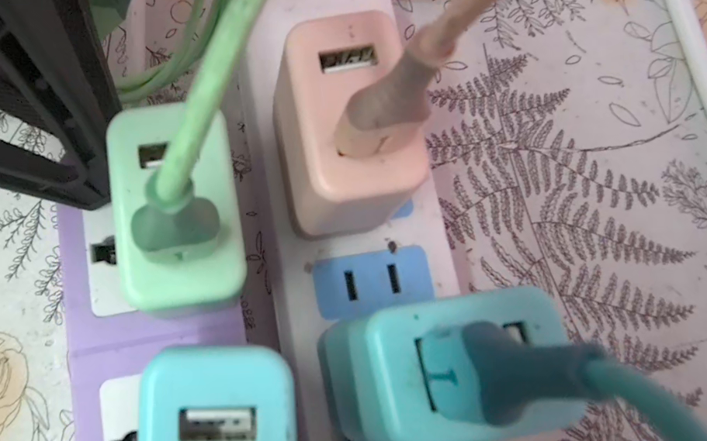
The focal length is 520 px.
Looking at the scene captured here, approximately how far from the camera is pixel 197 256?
0.093 m

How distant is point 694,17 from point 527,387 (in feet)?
0.672

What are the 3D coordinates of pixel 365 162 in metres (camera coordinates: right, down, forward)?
(0.001, -0.012, 0.113)

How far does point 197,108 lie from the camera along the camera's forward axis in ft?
0.227

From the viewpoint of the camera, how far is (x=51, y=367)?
0.501 feet

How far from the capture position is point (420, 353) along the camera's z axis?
10.8cm

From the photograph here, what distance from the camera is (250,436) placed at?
8.3 cm

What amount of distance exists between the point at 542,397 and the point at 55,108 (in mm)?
103

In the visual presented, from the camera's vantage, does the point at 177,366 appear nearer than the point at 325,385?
Yes

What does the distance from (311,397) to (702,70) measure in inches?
7.42

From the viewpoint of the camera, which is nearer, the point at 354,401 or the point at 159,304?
the point at 159,304

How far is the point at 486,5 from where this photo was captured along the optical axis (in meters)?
0.068

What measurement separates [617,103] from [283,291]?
5.93 inches

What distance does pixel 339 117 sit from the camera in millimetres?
112

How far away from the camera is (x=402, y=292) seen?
158 millimetres

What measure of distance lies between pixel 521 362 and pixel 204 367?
0.155 ft

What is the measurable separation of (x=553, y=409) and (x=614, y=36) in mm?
168

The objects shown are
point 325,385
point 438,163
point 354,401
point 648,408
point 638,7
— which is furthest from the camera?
point 638,7

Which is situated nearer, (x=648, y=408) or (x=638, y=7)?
(x=648, y=408)

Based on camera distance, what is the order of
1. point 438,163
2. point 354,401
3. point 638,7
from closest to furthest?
point 354,401 → point 438,163 → point 638,7

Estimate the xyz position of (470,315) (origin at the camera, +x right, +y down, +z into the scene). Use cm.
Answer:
(2.1, 1.7, 11.4)

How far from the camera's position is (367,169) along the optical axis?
0.370ft

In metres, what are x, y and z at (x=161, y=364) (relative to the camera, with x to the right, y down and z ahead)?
(-0.032, 0.022, 0.082)
